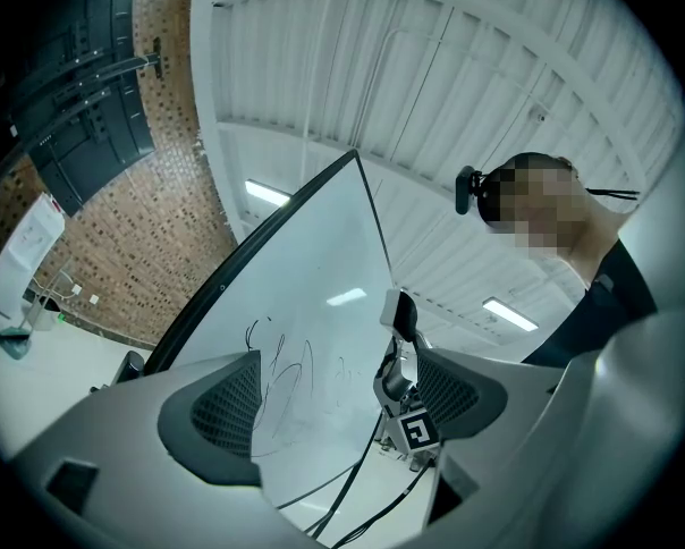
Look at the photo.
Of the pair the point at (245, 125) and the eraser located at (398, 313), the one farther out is the point at (245, 125).
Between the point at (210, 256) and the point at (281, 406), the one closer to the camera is the point at (281, 406).
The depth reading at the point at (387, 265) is 0.69 meters.
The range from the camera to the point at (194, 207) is 1.71 meters.
